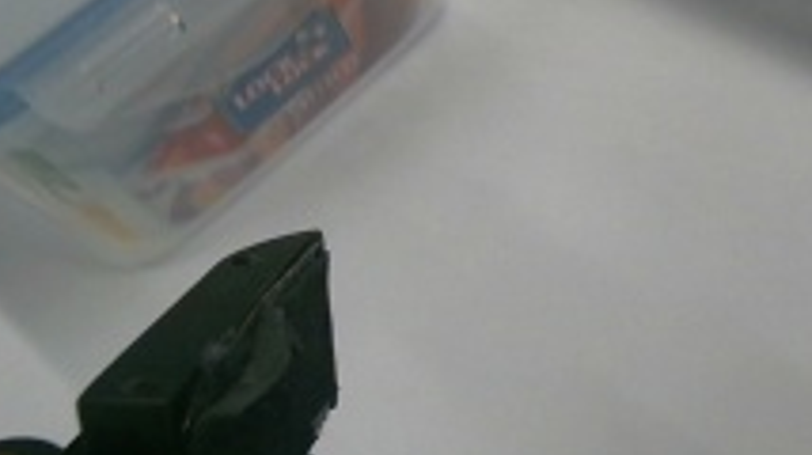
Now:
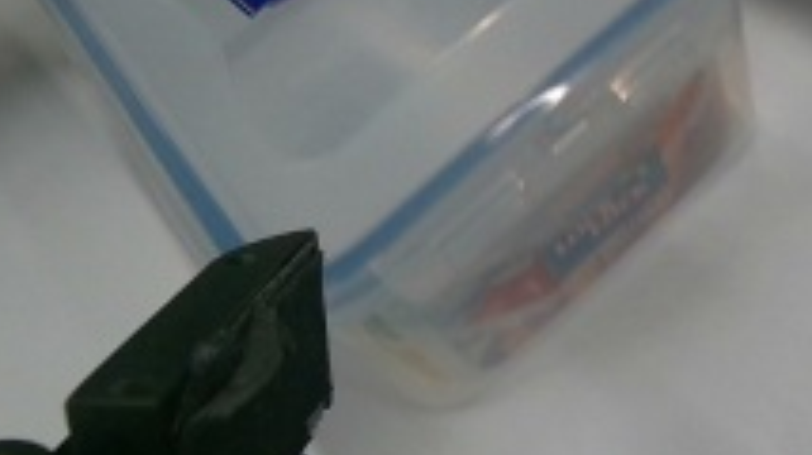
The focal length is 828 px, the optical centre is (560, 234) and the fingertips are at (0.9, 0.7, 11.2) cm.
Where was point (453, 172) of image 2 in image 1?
[102, 3]
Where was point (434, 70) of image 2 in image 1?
out of view
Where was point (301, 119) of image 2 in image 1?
out of view
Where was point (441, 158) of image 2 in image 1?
out of view
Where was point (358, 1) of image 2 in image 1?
out of view
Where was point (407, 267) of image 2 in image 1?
[55, 91]
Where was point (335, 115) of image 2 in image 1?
out of view
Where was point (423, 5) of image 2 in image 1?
out of view
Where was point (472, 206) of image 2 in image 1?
[122, 36]
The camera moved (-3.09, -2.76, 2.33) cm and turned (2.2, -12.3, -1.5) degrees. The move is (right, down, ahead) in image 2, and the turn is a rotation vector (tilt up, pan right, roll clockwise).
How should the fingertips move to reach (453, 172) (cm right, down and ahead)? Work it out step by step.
In image 1: (102, 3)
Lens distortion: small
Corrected for the turn = (102, 3) rotated by (-2.2, 12.3, 1.5) degrees = (320, 47)
Parallax in x = 320 - 453 = -133 px
Pixels from centre = 320 - 560 = -240 px
Depth = (focal length * move right - pixels from centre * move ahead) / parallax = (828 * (-3.09) - (-240) * 2.33) / (-133) = (-2558.52 - (-559.2)) / (-133) = -1999.32 / (-133) = 15.0 cm
Right of the camera = (x - centre x) * depth / focal length = (453 - 560) * 15.0 / 828 = -1.9 cm
Down from the camera = (y - centre y) * depth / focal length = (172 - 234) * 15.0 / 828 = -1.1 cm
Offset = (right, down, depth) - fingertips = (-1.9, -1.1, 15.0) - (0.9, 0.7, 11.2) = (-2.8, -1.8, 3.8) cm
If I closed now, would that point be between the fingertips? no
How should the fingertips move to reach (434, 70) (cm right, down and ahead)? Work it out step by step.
In image 1: out of view, so can't triangulate
Depth ~ 15.9 cm
Right of the camera = (x - centre x) * depth / focal length = (434 - 560) * 15.9 / 828 = -2.4 cm
Down from the camera = (y - centre y) * depth / focal length = (70 - 234) * 15.9 / 828 = -3.1 cm
Offset = (right, down, depth) - fingertips = (-2.4, -3.1, 15.9) - (0.9, 0.7, 11.2) = (-3.3, -3.8, 4.7) cm
If I closed now, would that point be between the fingertips? no
